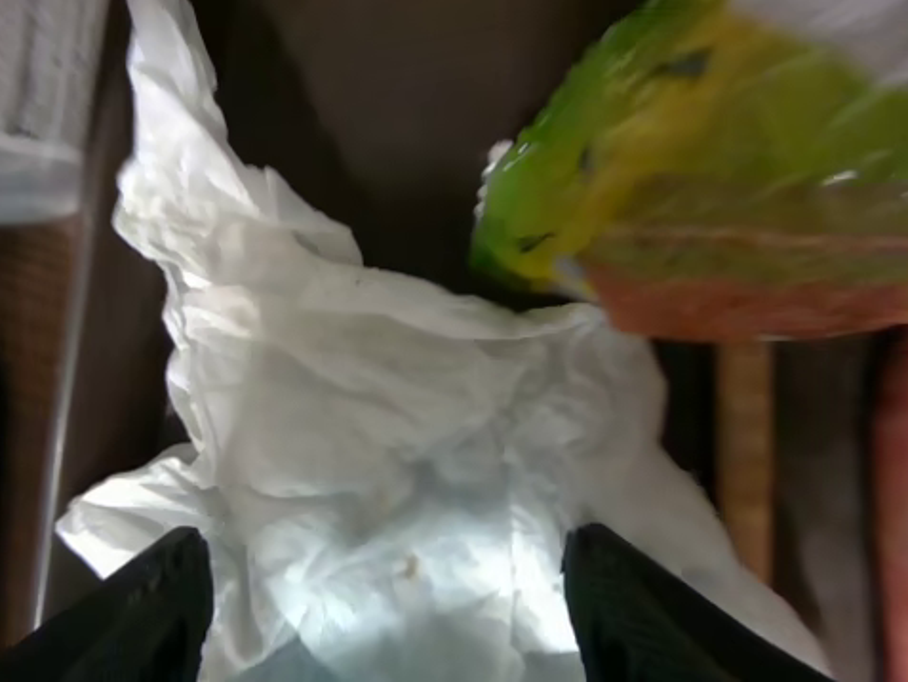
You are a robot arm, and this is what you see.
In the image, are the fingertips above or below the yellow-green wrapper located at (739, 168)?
Below.

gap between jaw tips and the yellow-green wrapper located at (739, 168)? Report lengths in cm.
7.2 cm.

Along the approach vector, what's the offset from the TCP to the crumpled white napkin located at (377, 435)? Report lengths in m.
0.007 m.

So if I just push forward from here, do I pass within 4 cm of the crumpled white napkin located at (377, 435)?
Yes.

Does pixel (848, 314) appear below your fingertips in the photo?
No.

